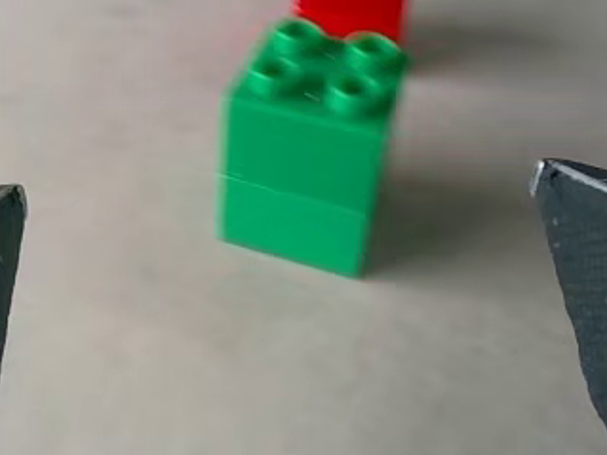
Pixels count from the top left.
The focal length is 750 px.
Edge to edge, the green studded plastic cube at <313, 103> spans 1.2 inches.
